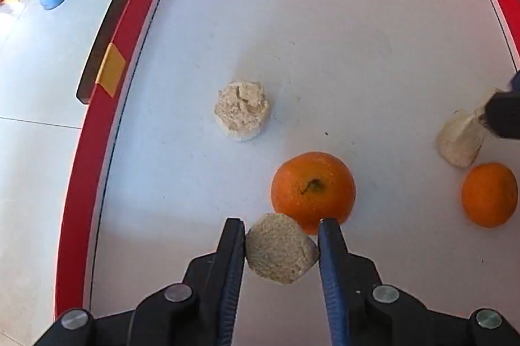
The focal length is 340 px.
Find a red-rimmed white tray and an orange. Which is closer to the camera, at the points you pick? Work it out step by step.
Red-rimmed white tray: pixel (365, 56), depth: about 19.4 cm
Orange: pixel (312, 187), depth: about 13.2 cm
Depths: 13.2 < 19.4
Closer: orange
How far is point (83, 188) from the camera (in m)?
0.144
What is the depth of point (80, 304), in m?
0.132
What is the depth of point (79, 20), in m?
1.206
